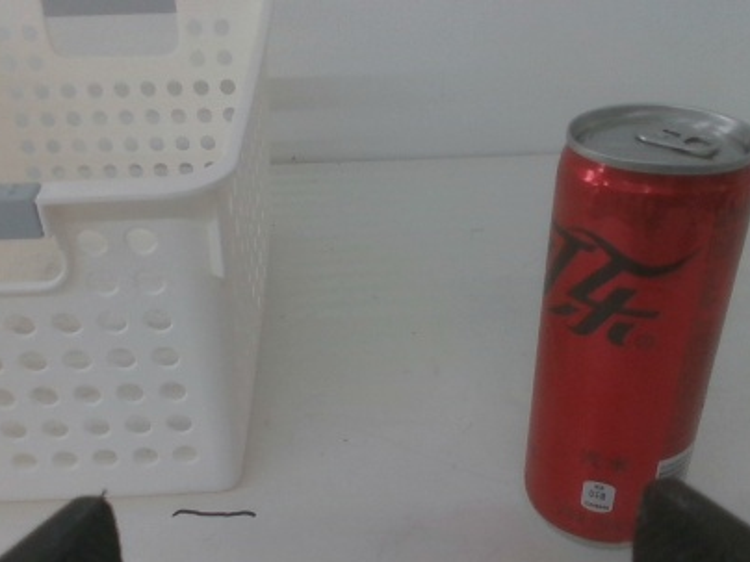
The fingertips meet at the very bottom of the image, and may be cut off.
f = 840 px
the can at [641, 344] left or right of hand	right
tool tip to the can at [641, 344] along axis	5.1 inches
the dustbin at [17, 353] L/R of the gripper	left
the small dark squiggle at [214, 514] lateral position vs fingertips	left: 2.2 inches
